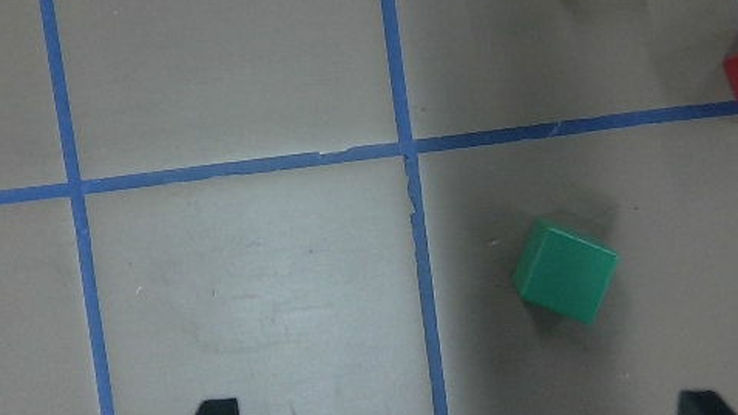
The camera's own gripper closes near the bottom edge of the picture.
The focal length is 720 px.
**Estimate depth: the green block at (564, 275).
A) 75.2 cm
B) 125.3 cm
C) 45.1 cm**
C

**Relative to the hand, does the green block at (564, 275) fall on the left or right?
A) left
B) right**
B

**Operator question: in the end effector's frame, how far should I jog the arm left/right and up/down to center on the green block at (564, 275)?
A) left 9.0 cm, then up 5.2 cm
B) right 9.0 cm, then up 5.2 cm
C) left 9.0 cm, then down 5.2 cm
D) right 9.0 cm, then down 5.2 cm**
D

